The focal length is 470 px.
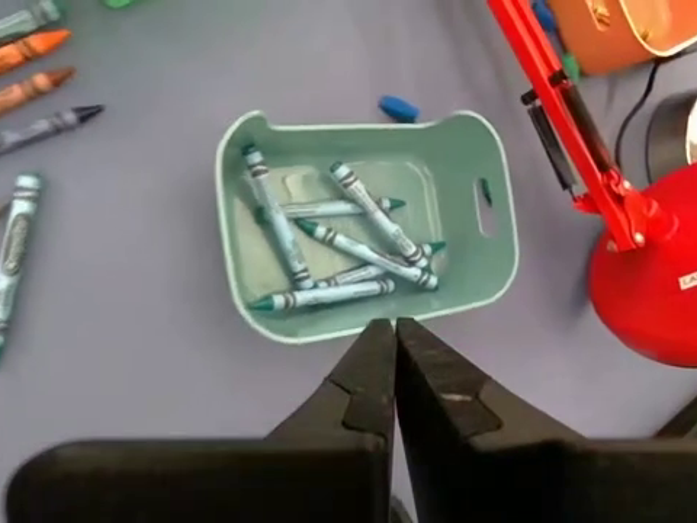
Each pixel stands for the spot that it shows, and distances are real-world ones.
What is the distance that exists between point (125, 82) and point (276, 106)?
78 mm

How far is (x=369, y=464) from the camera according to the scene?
0.115 ft

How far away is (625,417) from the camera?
364 millimetres

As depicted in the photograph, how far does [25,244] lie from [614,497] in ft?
0.822

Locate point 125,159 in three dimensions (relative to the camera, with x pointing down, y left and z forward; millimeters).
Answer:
(-52, 112, 238)

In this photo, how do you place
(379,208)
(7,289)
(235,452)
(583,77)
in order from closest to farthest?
(235,452)
(7,289)
(379,208)
(583,77)

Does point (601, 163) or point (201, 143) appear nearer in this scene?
point (201, 143)

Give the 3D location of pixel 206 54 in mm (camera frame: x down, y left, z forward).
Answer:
(-113, 77, 256)

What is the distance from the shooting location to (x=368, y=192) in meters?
0.286

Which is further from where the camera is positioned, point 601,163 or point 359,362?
point 601,163

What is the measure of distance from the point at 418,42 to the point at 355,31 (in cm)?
4.6

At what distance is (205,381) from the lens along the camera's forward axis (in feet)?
0.807

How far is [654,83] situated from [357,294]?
340mm

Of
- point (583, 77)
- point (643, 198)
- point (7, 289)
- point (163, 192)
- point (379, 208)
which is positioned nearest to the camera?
point (7, 289)

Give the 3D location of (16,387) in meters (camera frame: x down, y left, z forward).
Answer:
(0.057, 0.151, 0.214)

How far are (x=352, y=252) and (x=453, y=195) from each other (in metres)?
0.073

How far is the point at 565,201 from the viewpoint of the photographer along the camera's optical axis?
0.354 meters

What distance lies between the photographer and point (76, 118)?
8.96 inches

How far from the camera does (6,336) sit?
0.702 feet

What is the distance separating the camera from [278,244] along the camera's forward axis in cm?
26.3

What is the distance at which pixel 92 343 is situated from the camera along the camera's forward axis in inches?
8.93

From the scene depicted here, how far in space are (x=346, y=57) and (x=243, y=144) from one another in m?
0.104

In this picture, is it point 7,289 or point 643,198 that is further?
point 643,198
